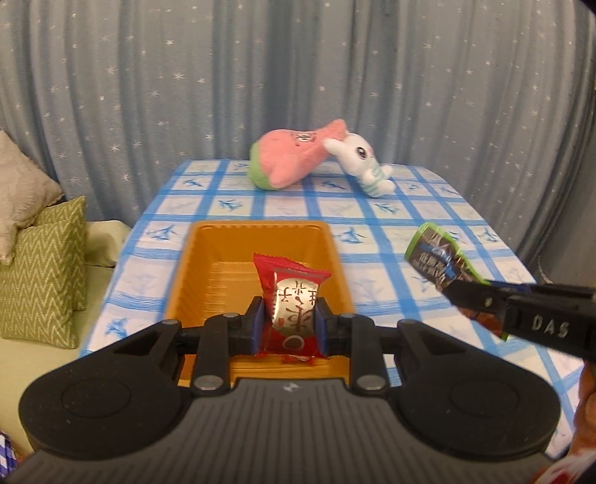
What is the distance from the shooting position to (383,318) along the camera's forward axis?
0.37 m

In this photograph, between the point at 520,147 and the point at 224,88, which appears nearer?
the point at 224,88

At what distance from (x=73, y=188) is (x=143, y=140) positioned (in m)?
0.40

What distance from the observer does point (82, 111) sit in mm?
706

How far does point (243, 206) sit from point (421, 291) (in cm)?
39.3

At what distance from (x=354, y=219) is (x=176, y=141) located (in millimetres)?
611

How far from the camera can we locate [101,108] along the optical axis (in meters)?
0.66

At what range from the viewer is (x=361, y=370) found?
0.07 metres

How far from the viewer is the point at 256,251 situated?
1.457 ft

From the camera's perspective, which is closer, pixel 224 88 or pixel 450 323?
pixel 450 323

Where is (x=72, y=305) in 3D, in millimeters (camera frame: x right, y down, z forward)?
(-662, 213, 631)

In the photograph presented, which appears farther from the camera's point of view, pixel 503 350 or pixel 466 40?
pixel 466 40

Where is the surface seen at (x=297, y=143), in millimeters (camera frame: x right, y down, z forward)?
(17, -210, 608)

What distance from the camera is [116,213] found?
947 millimetres

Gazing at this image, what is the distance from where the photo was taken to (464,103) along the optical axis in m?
0.75

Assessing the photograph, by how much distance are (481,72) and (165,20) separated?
3.339ft

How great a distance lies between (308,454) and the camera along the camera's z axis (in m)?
0.04

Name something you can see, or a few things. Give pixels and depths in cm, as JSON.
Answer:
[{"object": "pink plush", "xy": [294, 158], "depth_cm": 58.6}, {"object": "red candy packet", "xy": [292, 298], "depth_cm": 13.6}, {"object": "orange tray", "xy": [194, 257], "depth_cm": 37.6}, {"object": "white rabbit", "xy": [365, 164], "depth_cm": 58.4}]
